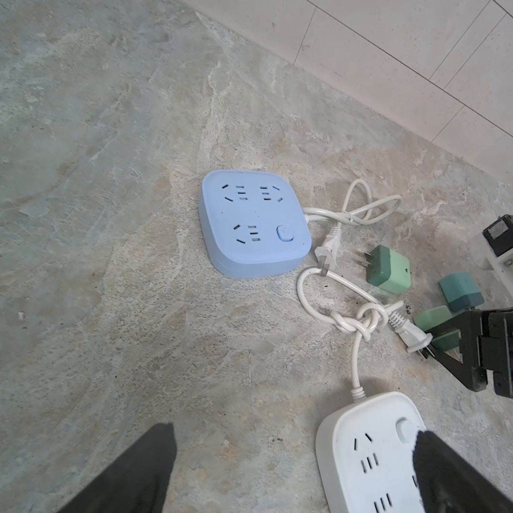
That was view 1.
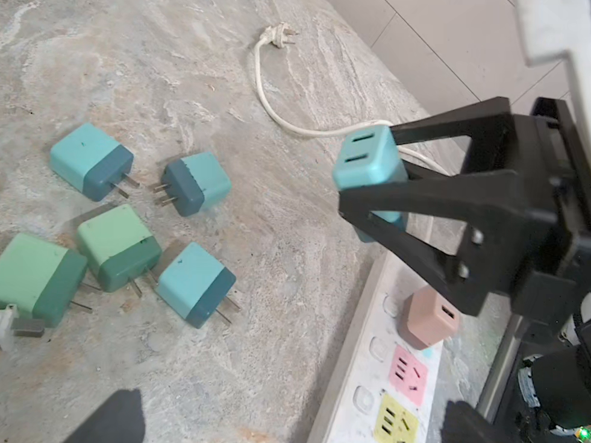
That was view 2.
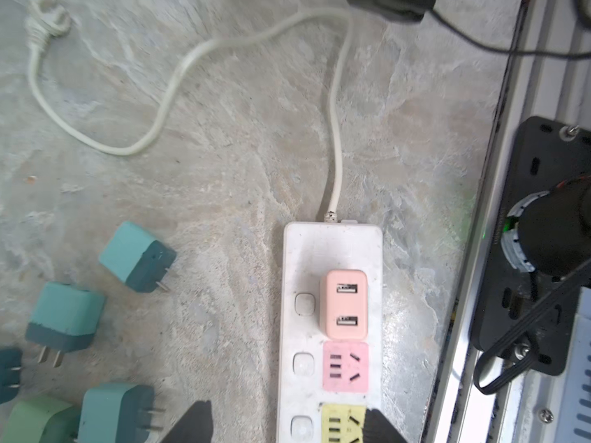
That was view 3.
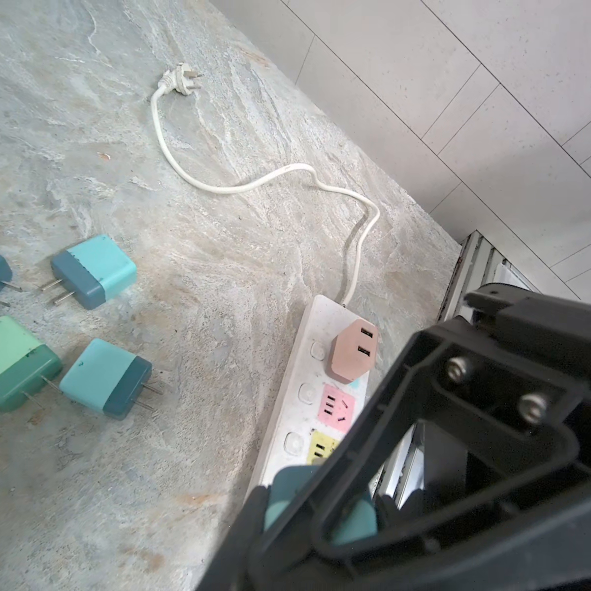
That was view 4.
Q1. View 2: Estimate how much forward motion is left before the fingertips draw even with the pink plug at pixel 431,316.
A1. 18.0 cm more.

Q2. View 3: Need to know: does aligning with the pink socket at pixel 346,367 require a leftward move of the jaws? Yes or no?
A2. No

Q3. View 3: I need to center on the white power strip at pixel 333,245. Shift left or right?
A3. Right for the white power strip at pixel 333,245.

